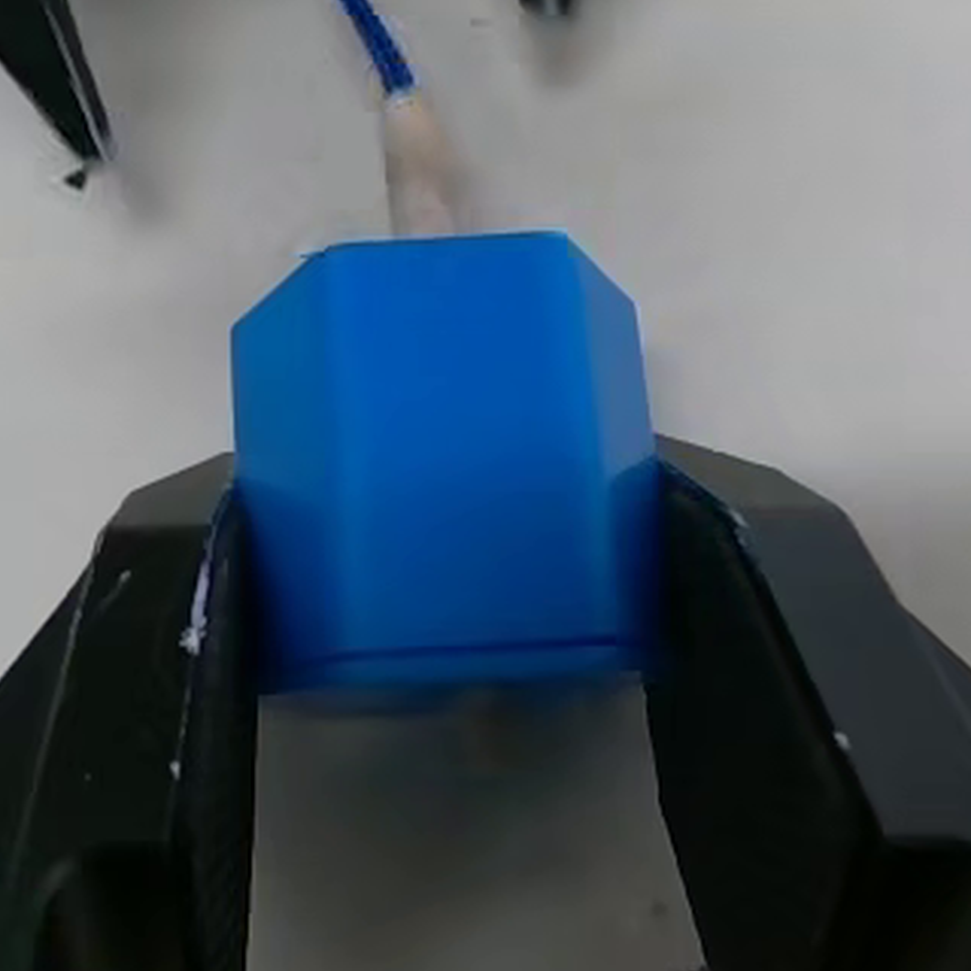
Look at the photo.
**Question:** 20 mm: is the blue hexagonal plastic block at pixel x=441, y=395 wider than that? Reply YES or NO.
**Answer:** YES

